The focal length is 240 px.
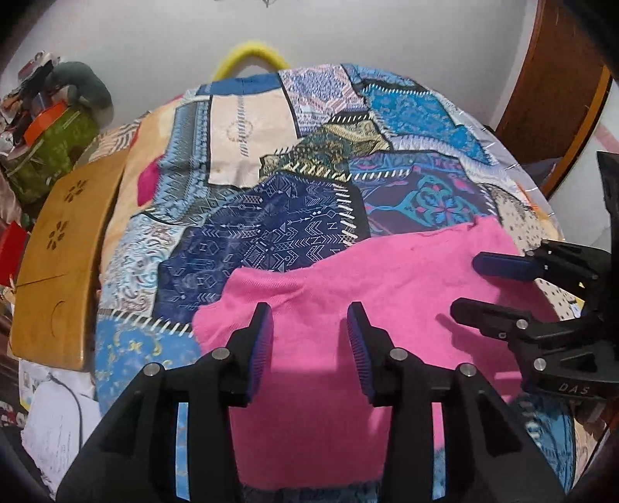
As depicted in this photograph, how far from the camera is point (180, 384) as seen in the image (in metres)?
0.062

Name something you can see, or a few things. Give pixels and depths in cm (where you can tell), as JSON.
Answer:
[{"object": "yellow hoop", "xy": [252, 58]}, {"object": "wooden lap table", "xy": [62, 263]}, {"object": "wooden door", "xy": [560, 85]}, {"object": "pink garment", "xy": [348, 293], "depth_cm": 14.3}, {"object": "patchwork bedspread", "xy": [293, 163], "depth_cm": 28.1}]

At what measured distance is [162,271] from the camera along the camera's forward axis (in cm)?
21.2

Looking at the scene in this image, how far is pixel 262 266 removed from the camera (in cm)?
20.9

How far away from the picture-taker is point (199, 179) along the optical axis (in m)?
0.329

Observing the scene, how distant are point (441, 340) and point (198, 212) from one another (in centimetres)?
31.6

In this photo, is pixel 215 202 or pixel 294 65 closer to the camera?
pixel 215 202

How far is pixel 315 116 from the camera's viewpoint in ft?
1.360

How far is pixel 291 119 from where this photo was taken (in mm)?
408

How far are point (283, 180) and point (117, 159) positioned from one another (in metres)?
0.475

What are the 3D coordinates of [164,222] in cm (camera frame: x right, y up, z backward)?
(-18.9, 3.5, -26.6)

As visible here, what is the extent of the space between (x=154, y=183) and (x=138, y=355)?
271 millimetres

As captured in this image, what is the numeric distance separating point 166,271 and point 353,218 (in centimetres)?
19.6

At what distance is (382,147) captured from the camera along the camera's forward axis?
0.316 m

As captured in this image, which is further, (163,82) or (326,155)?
(163,82)

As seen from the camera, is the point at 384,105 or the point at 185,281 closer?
the point at 185,281

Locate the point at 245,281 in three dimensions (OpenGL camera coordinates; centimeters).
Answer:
(-3.9, -1.9, -13.8)

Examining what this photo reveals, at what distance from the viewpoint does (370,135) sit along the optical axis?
1.190ft
